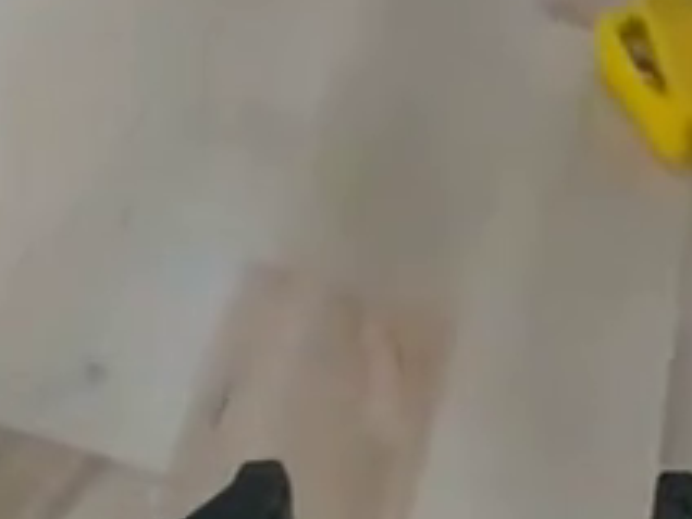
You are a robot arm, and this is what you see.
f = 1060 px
Please report the distance between the lens and pixel x=461, y=256. Use metres. Answer: 0.236
Please report the distance between the lens and pixel x=197, y=66. Use metres. Answer: 0.258
Please report the distance between the lens and pixel x=403, y=445. Use metres. Answer: 0.208
Please report the distance between the lens and pixel x=612, y=99. Use metres. Answer: 0.268
